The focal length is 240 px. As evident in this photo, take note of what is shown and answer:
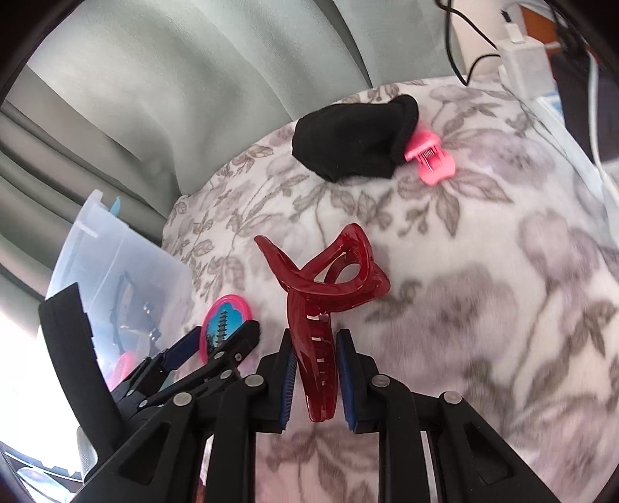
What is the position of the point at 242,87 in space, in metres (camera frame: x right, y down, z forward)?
(-0.090, -0.235, 0.224)

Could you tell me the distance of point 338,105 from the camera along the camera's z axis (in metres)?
0.16

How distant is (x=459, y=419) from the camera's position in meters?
0.05

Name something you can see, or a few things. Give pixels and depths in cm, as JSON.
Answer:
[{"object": "black sock", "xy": [352, 135], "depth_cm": 14.4}, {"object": "small pink clip", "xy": [430, 156], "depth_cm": 13.3}]

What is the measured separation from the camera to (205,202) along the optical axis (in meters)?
0.35

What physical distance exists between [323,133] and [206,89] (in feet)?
0.67

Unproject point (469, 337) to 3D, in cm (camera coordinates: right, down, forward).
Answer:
(7.6, 3.2, 9.6)

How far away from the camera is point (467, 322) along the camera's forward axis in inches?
3.90

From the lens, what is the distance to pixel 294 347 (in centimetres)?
10.5

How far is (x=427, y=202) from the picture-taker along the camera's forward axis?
138 mm

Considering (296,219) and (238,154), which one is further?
(238,154)

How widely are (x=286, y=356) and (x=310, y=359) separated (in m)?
0.01

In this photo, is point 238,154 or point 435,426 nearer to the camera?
point 435,426

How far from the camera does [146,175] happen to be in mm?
342

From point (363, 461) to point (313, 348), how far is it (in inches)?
2.82

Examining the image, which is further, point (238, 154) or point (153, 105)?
point (238, 154)

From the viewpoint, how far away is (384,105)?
0.407ft

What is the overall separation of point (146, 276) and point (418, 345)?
261 millimetres
